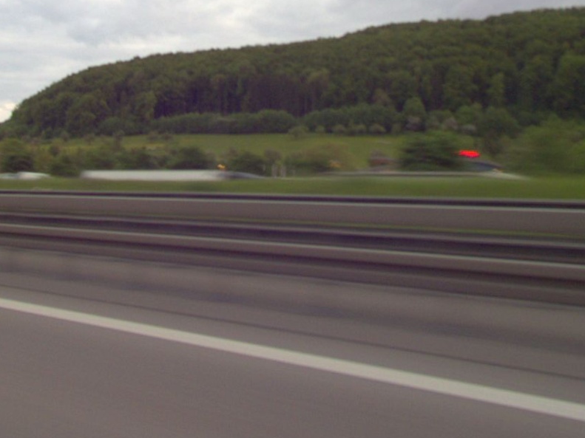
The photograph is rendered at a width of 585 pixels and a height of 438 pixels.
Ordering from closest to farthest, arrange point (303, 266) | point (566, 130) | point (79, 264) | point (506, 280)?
point (506, 280) < point (303, 266) < point (79, 264) < point (566, 130)

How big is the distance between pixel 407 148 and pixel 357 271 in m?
73.1

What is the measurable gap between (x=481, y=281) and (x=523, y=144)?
77705 mm

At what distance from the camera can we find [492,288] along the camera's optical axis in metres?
6.39

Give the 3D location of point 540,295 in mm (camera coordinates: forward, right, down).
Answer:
(6197, 1890, 560)

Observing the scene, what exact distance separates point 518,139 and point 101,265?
74.8 metres

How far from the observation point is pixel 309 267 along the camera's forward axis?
24.0 feet

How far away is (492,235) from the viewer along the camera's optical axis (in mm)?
8763

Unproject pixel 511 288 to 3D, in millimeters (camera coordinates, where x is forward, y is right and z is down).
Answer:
(6329, 1711, 524)

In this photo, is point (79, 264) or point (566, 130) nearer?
point (79, 264)

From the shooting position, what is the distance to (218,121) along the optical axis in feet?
152

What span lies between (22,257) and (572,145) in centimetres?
7108

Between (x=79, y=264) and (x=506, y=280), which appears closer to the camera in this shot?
(x=506, y=280)

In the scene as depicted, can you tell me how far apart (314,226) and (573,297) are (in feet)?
14.9

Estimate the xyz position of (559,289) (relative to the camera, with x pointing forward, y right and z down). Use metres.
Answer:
(6.14, 2.01, 0.51)

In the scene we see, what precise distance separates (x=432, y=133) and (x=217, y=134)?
126ft

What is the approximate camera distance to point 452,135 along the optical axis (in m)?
78.7

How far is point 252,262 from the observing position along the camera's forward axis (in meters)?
7.72

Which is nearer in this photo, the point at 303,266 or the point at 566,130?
the point at 303,266

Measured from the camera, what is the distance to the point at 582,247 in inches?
336

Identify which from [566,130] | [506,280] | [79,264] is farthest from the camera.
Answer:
[566,130]

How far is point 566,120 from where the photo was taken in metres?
75.2

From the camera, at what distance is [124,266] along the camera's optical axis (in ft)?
35.9
